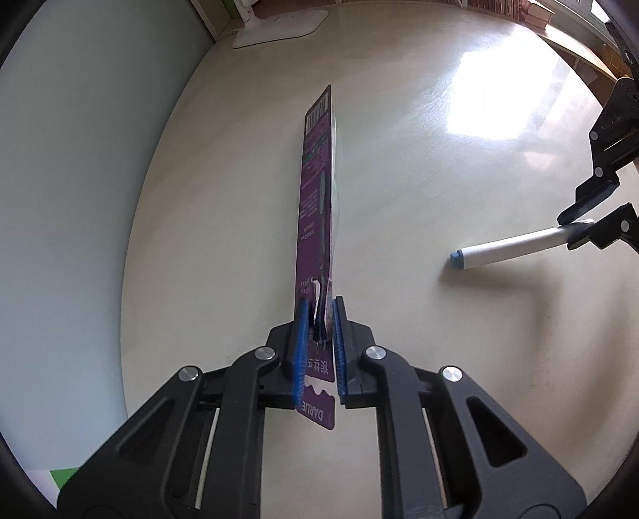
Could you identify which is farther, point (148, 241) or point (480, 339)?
point (148, 241)

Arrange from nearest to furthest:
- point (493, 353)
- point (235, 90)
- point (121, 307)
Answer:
point (493, 353) → point (121, 307) → point (235, 90)

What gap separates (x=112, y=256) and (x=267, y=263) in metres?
0.181

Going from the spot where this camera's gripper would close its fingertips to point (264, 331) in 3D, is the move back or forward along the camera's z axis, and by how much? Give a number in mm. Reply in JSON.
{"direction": "forward", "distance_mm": 20}

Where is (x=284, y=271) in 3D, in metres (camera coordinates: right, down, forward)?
(-0.024, 0.014, 0.160)

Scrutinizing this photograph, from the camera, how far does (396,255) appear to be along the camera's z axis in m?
0.148

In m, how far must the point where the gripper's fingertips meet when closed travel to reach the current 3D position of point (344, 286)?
0.027

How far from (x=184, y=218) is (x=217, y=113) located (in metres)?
0.129

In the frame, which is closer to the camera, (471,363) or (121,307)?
(471,363)

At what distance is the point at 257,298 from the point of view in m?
0.158

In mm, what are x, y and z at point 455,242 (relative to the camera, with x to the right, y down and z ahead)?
(87, -4, 142)

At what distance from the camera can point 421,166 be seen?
161 mm

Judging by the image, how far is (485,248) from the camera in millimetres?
129

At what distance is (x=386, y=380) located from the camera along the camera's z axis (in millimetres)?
65

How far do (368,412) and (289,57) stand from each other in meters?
0.361

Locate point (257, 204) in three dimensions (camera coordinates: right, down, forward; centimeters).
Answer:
(-4.7, -3.4, 17.8)

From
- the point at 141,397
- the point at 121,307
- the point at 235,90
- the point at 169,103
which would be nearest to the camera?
the point at 141,397

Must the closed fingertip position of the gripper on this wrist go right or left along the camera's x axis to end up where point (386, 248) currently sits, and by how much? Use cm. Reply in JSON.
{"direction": "right", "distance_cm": 4.1}

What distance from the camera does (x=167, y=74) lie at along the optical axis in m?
0.240

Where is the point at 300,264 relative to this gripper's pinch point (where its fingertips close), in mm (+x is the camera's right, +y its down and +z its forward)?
(-12, -25, 19)

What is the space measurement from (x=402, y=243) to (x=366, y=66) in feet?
0.649

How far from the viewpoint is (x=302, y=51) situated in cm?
23.6

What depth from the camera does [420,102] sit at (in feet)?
0.584

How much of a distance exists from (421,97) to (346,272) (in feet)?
0.568

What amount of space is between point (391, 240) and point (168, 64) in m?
0.397

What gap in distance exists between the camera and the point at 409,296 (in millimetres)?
139

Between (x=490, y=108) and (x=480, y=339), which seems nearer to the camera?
(x=480, y=339)
